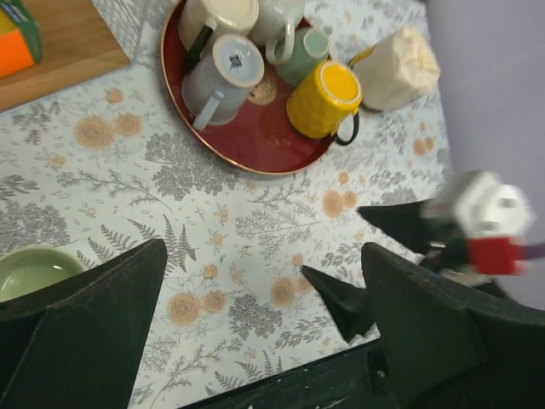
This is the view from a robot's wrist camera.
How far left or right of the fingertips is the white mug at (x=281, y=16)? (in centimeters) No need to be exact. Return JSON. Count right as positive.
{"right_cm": 2}

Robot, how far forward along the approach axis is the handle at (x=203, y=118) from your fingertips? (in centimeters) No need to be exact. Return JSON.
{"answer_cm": 27}

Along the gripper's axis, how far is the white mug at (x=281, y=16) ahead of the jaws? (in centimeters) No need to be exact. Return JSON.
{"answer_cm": 42}

